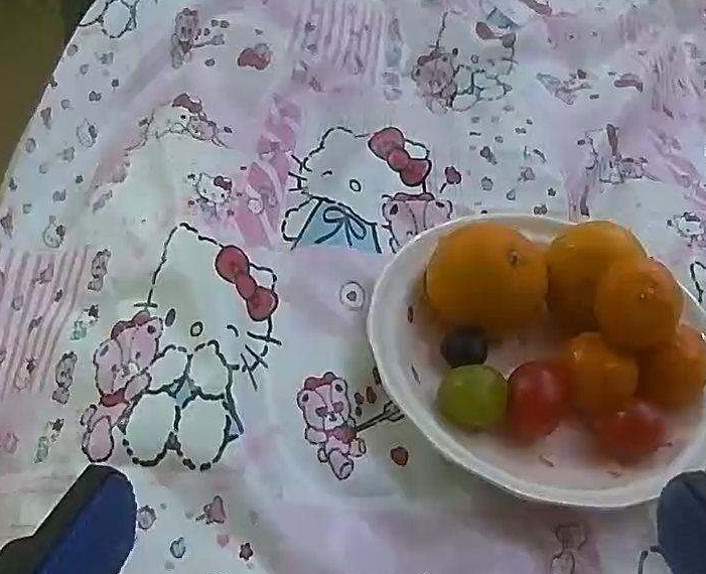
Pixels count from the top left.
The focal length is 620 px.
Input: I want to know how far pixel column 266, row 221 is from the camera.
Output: approx. 36.1 cm
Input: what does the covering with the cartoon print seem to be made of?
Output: thin fabric, maybe cotton
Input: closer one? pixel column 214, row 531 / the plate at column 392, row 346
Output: pixel column 214, row 531
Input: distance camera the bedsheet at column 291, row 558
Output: approx. 23.1 cm
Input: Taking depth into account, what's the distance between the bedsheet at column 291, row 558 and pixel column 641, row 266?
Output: approx. 20.7 cm
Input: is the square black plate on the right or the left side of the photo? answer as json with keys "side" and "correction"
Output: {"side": "right", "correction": "the plate is round and white, not square and black"}
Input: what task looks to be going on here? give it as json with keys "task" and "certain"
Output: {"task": "probably picking up fruit or placing it on the dish", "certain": false}
